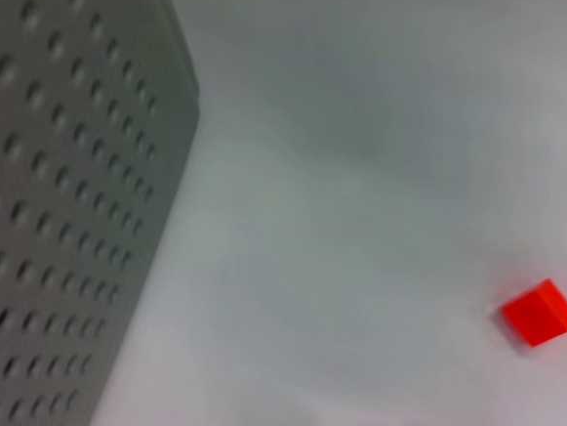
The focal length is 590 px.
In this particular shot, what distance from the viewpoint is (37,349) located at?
0.134 meters

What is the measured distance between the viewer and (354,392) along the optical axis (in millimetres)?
194

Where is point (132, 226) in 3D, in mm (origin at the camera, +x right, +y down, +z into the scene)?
(-43, 4, 167)

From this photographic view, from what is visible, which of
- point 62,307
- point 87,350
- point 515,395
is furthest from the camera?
point 515,395

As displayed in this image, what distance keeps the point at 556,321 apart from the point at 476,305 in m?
0.025

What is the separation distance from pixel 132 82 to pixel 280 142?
0.261ft

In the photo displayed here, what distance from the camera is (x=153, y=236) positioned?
189 millimetres

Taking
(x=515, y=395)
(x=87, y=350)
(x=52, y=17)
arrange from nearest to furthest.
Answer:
(x=52, y=17) → (x=87, y=350) → (x=515, y=395)

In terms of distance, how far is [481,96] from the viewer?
8.37 inches

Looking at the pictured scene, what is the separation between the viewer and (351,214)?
20.7cm

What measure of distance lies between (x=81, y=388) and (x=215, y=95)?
4.36 inches

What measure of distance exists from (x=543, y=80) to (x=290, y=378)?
0.445 ft

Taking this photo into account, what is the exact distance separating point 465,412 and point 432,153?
86 millimetres

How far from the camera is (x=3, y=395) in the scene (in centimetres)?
12.6

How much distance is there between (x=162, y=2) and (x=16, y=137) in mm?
64

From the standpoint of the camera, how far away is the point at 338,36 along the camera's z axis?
221mm

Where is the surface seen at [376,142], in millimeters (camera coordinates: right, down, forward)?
(33, -25, 211)

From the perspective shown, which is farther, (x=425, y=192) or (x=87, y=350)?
(x=425, y=192)

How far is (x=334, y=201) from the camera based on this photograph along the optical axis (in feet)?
0.682

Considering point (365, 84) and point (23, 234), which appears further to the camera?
point (365, 84)

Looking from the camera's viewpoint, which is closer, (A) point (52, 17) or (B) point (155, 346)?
(A) point (52, 17)

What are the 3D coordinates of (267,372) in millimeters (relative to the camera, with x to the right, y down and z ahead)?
(-5, 53, 197)

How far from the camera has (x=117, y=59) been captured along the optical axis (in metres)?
0.132
